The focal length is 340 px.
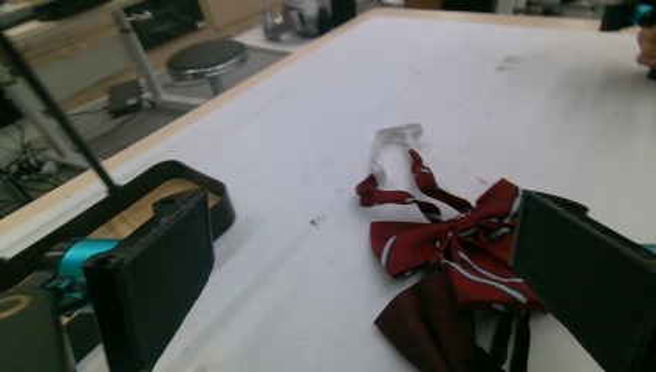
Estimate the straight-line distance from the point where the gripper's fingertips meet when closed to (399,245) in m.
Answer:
0.124

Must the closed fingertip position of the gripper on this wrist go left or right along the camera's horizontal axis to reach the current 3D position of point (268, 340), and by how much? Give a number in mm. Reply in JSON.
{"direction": "left", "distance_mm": 47}

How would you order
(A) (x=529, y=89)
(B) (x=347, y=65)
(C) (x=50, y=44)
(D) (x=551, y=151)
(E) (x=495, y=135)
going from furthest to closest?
1. (C) (x=50, y=44)
2. (B) (x=347, y=65)
3. (A) (x=529, y=89)
4. (E) (x=495, y=135)
5. (D) (x=551, y=151)

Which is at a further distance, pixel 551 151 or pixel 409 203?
pixel 551 151

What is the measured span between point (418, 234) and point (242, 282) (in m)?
0.129

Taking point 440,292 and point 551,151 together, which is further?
point 551,151

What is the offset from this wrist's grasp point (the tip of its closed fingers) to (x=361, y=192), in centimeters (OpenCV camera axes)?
(1.7, -0.2, 16.0)

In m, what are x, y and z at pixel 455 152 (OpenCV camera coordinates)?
(0.120, -0.031, 0.317)

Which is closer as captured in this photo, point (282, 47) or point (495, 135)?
point (495, 135)

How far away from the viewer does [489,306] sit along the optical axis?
17.9 cm

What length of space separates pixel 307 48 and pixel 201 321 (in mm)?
527

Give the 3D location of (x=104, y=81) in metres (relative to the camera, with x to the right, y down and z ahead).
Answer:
(-1.462, -0.682, 2.176)

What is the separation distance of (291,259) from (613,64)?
0.447 m

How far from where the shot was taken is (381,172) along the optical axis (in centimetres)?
29.6

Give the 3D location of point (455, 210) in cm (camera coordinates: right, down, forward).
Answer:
(9.8, 1.8, 25.8)

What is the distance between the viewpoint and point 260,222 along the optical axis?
0.283 meters

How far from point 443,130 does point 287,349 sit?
25.5 cm

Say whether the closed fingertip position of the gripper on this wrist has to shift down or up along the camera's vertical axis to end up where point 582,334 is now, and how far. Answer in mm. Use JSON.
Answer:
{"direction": "down", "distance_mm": 24}

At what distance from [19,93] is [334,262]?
171.8cm

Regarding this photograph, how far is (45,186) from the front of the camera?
147.5 cm

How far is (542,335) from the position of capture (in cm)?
18.7

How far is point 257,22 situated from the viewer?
113.32 inches

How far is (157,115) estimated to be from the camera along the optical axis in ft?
6.227

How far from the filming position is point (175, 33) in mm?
2599

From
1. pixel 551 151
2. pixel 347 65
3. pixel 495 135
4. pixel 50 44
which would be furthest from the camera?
pixel 50 44

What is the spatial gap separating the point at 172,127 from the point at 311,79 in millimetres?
206

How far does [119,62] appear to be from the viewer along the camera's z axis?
168.7 cm
